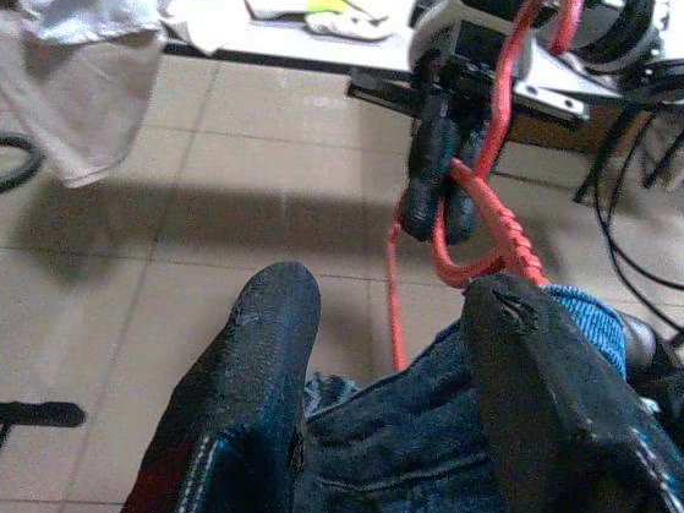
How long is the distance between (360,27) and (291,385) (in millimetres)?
709

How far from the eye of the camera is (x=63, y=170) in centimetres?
66.2

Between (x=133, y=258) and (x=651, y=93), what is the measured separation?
3.718 feet

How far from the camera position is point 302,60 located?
2.089 feet

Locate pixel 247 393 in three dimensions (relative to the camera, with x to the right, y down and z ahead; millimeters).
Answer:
(-12, 17, 62)

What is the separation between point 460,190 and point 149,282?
3.576 feet

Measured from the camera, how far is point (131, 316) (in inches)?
44.04

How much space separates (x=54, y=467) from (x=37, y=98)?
2.182 feet

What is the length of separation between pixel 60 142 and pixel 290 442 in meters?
0.725

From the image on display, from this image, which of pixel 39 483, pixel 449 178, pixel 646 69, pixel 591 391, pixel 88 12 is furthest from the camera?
pixel 39 483

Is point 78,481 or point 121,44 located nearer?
point 121,44

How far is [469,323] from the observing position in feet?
0.302

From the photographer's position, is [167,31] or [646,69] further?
[167,31]

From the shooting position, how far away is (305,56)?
0.638 m

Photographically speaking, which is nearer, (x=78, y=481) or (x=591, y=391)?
(x=591, y=391)

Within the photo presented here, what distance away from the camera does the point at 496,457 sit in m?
0.076

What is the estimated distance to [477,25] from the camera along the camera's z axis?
9.48 inches

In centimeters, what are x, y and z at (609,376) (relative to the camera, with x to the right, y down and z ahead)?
(3.5, 1.6, 6.5)

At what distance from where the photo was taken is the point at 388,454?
0.158 meters

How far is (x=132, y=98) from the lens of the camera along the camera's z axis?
2.091 feet

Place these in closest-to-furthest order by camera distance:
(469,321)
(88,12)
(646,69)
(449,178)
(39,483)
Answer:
1. (469,321)
2. (449,178)
3. (646,69)
4. (88,12)
5. (39,483)

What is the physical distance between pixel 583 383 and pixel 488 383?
19 mm

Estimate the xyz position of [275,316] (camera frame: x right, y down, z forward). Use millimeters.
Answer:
(-10, 9, 76)
